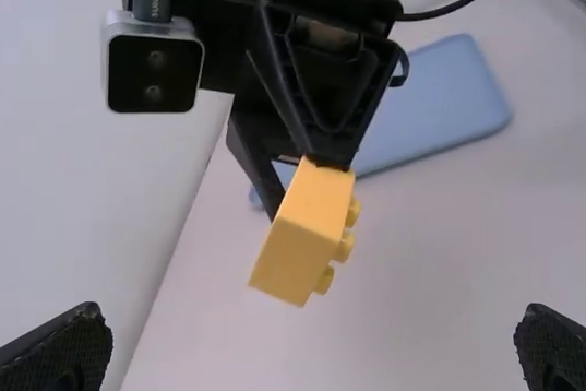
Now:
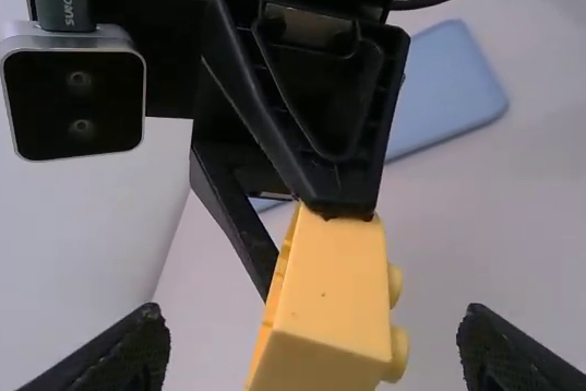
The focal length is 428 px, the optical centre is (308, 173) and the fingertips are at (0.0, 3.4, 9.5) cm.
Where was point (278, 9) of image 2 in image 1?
[305, 21]
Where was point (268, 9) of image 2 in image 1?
[298, 21]
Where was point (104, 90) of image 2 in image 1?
[172, 66]
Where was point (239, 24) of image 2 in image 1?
[276, 31]
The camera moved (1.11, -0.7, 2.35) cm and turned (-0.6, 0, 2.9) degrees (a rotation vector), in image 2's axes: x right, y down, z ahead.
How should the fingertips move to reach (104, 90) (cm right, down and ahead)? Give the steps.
Same point in image 1: (172, 66)
Lens distortion: small
Without the rotation = (172, 66) rotated by (0.6, 0, -2.9) degrees = (166, 68)
Disparity in x = 166 - 104 = 62 px
Pixels from centre = 166 - 308 = -142 px
Depth = (focal length * move right - pixels from centre * move ahead) / disparity = (428 * 1.11 - (-142) * 2.35) / 62 = (475.08 - (-333.7)) / 62 = 808.78 / 62 = 13.0 cm
Right of the camera = (x - centre x) * depth / focal length = (104 - 308) * 13.0 / 428 = -6.2 cm
Down from the camera = (y - centre y) * depth / focal length = (90 - 173) * 13.0 / 428 = -2.5 cm
Offset = (right, down, depth) - fingertips = (-6.2, -2.5, 13.0) - (0.0, 3.4, 9.5) = (-6.2, -5.9, 3.5) cm
Between the fingers? no
